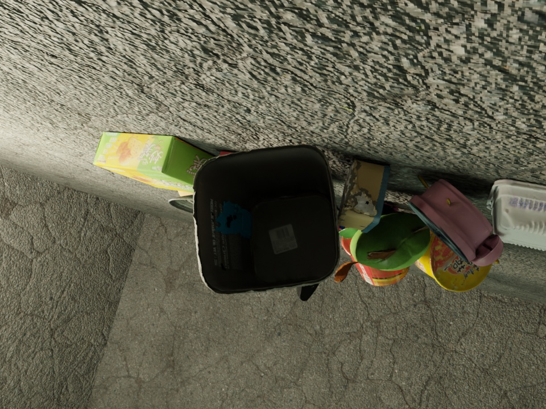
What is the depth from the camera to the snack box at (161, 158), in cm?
99.4
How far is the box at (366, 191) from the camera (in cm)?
79.4
